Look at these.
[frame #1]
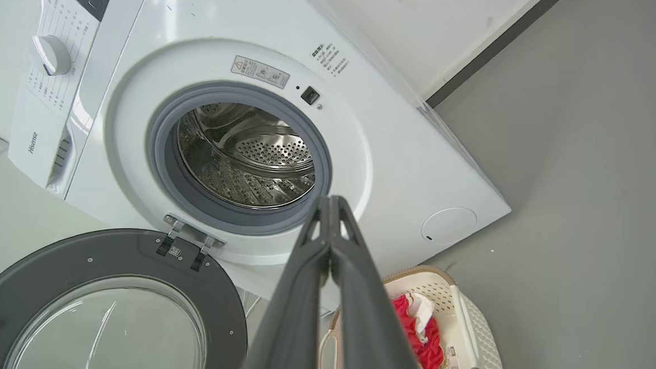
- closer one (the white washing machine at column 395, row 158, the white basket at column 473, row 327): the white basket
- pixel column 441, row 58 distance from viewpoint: 941 mm
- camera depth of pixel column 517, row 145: 678 mm
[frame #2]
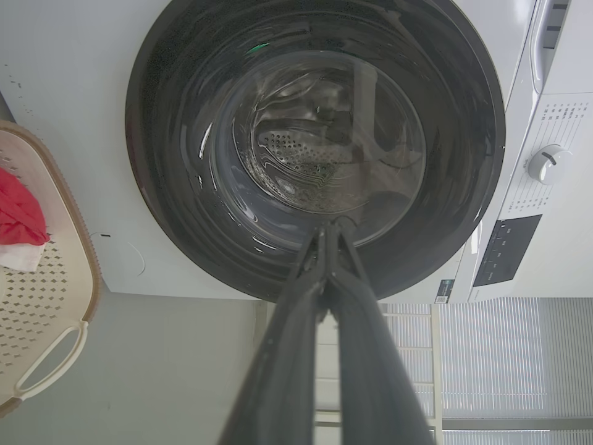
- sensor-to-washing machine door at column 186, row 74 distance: 371 mm
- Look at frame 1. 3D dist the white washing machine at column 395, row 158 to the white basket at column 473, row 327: 284 mm
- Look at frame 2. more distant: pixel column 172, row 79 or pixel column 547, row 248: pixel column 547, row 248
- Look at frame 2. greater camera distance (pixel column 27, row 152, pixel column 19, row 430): pixel column 19, row 430
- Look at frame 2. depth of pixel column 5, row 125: 352 mm
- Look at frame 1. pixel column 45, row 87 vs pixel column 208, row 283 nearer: pixel column 45, row 87
